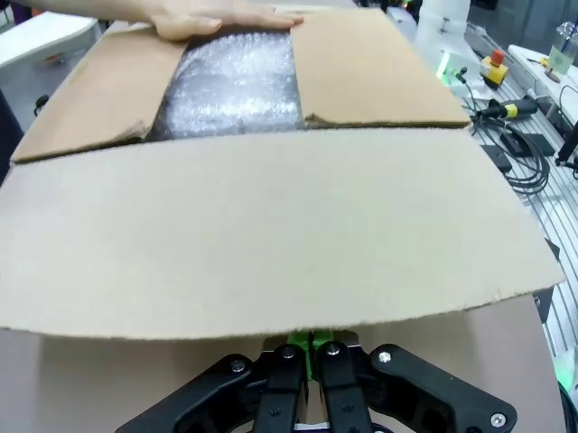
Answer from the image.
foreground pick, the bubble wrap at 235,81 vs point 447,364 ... Point 447,364.
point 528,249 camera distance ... 13 centimeters.
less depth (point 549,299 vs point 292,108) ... Point 292,108.
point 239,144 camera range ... 18 centimeters.
